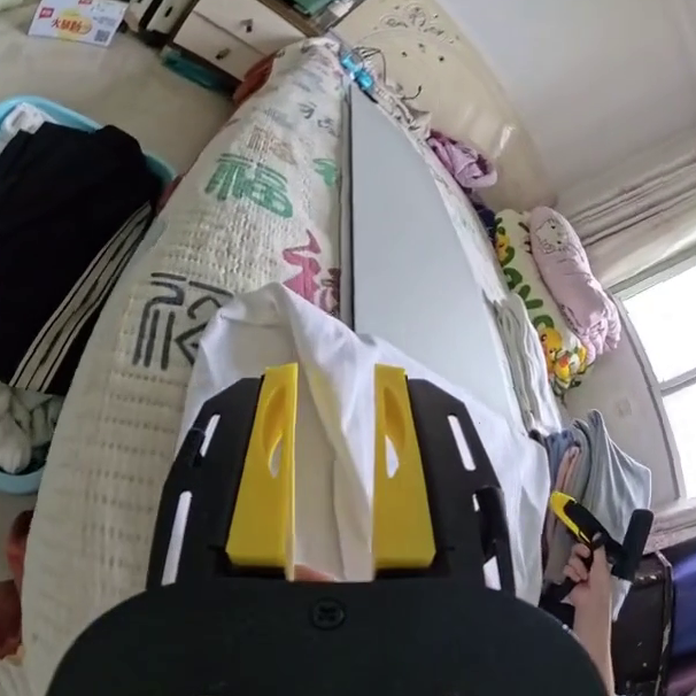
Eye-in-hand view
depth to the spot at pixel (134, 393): 0.164 m
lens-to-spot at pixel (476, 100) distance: 1.735 m
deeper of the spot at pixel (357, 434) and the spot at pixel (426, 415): the spot at pixel (357, 434)
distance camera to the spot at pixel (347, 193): 0.473 m
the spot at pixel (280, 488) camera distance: 0.073 m
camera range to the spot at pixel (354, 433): 0.219 m
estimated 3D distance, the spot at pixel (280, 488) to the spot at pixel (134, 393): 0.142 m
